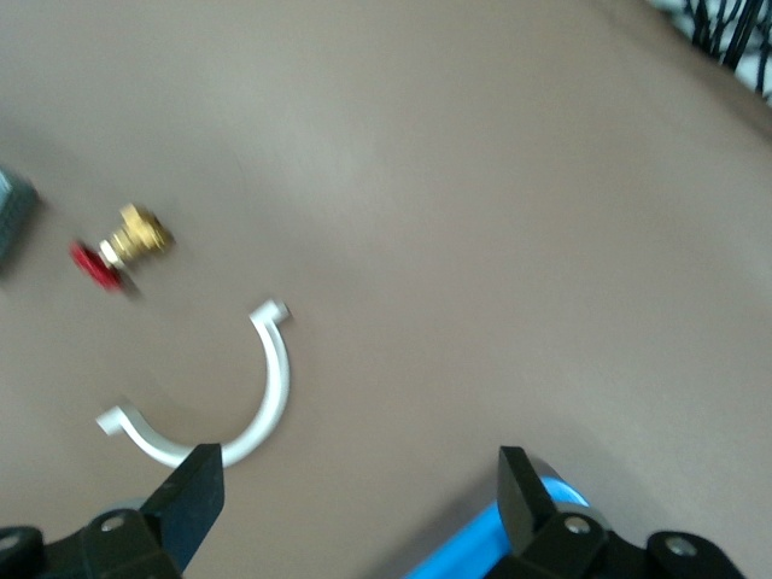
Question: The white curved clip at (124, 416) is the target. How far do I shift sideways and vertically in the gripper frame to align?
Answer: left 22.8cm; down 6.9cm

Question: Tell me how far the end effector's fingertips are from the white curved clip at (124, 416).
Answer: 34.3cm

